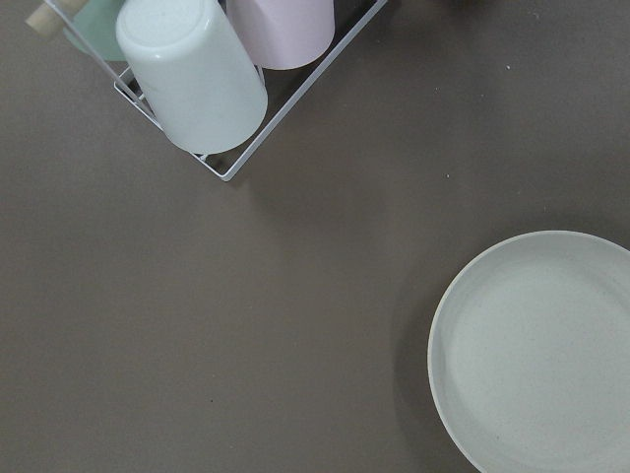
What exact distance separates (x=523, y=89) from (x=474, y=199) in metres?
0.107

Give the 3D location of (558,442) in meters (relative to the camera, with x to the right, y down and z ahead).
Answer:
(0.186, 0.156, 0.347)

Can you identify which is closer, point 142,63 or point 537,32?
point 142,63

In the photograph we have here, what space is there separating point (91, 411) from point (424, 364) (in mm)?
276

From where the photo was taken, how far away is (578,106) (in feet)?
1.280

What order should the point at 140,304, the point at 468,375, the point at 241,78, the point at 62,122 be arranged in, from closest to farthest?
the point at 241,78 → the point at 468,375 → the point at 140,304 → the point at 62,122

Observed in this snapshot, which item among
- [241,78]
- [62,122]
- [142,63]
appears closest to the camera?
[142,63]

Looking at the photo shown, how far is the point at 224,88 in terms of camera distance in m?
0.269

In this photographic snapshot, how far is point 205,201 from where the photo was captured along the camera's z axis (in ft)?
1.297

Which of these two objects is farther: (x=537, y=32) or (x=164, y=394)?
(x=537, y=32)

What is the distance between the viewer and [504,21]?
40.4cm

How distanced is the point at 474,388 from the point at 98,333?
1.018 ft

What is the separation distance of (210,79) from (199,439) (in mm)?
277

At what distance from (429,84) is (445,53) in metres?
0.032

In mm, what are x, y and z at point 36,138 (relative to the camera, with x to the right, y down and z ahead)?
(-251, -90, 411)

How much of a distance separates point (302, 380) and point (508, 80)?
1.018 feet

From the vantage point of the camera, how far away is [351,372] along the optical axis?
0.369 metres

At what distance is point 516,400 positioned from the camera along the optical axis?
13.94 inches

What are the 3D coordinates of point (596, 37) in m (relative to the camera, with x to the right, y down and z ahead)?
(0.246, -0.175, 0.398)

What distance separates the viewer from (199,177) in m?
0.398

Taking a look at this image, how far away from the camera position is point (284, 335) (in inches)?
14.81

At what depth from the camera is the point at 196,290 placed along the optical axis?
38.5 cm
